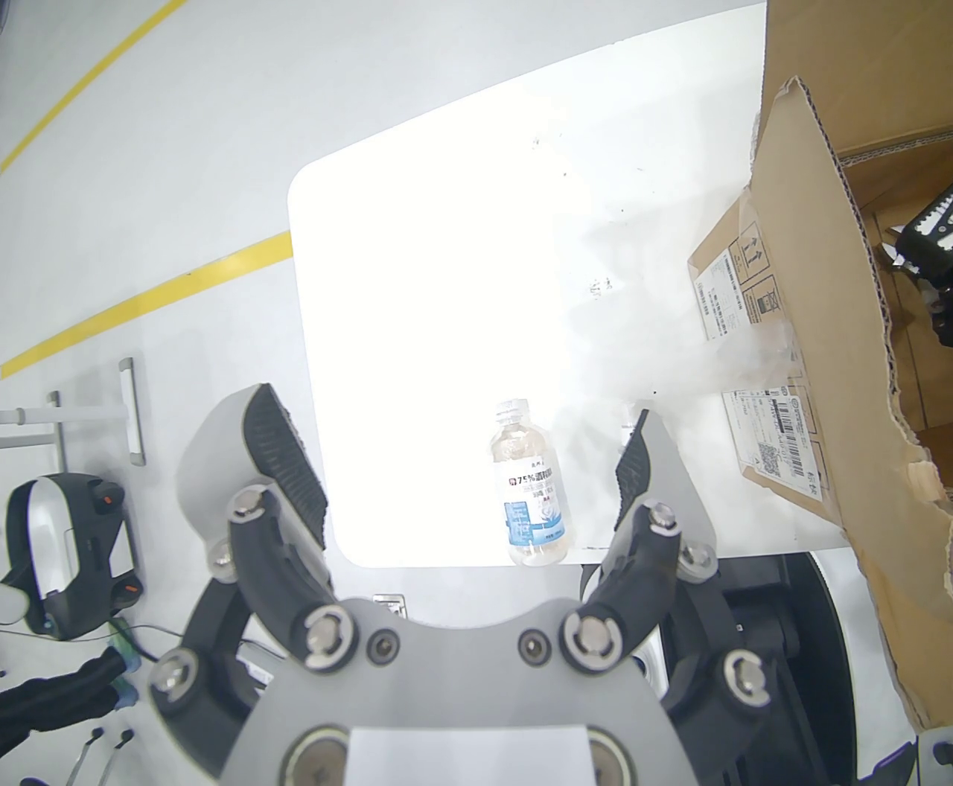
> Ignore everything else; how wide is the blue-and-white label near [526, 493]?
A. 57 mm B. 112 mm C. 220 mm
A
> Please estimate the real-world length of the blue-and-white label near [526, 493], taking its longest visible dimension.
A. 42 mm B. 90 mm
B
> Which object has the greater depth, the blue-and-white label near [526, 493] or the white table near [447, 261]?
A. the blue-and-white label B. the white table
B
